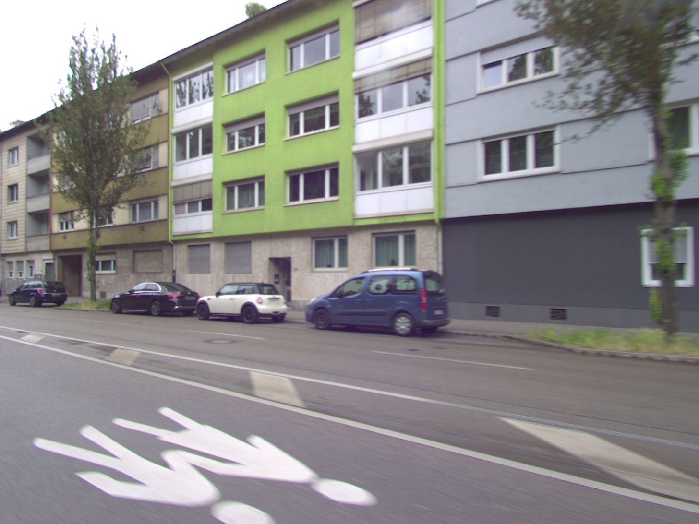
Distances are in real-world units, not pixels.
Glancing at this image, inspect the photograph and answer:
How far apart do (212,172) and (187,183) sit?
191 centimetres

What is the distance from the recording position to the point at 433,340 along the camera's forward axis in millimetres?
12504

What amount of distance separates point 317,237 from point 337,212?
166 centimetres

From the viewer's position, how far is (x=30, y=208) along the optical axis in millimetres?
34739

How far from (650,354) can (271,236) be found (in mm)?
15547

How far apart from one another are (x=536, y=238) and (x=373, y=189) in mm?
6818

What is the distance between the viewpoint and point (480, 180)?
1651cm

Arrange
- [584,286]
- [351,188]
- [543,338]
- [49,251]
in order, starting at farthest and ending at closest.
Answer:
[49,251]
[351,188]
[584,286]
[543,338]

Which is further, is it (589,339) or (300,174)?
(300,174)

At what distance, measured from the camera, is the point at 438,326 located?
12929 millimetres

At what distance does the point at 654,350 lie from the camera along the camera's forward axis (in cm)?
1009

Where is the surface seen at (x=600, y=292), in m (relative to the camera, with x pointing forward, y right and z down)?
(14.63, 7.26, 0.86)

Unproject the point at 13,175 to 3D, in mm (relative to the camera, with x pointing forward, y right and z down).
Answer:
(36414, -27048, -6790)

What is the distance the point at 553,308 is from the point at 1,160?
141 ft

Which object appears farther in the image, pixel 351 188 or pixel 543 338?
pixel 351 188

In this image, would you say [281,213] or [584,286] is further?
[281,213]

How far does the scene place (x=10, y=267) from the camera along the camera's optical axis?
3725 centimetres

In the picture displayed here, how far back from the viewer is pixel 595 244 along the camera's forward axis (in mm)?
14721

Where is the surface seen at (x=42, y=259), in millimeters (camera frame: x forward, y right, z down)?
(34078, -22994, -194)

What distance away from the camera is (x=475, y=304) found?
54.6ft

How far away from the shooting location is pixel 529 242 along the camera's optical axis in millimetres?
15931

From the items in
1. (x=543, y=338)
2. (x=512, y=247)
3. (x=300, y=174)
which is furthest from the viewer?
(x=300, y=174)

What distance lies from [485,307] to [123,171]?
18338 mm
